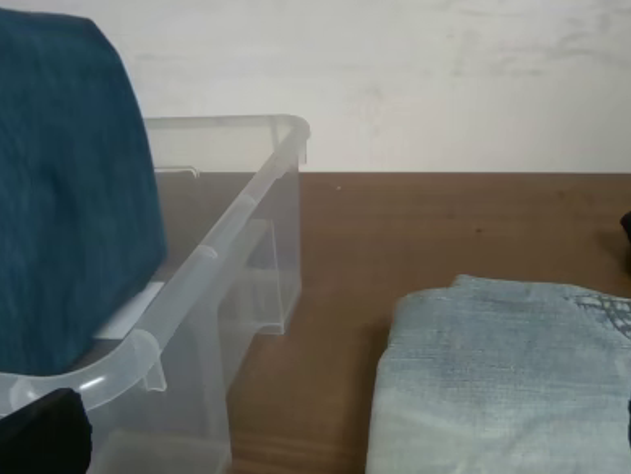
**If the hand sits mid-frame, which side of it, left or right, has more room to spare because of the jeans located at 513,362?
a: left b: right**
a

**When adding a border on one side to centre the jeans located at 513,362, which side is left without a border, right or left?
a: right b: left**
b

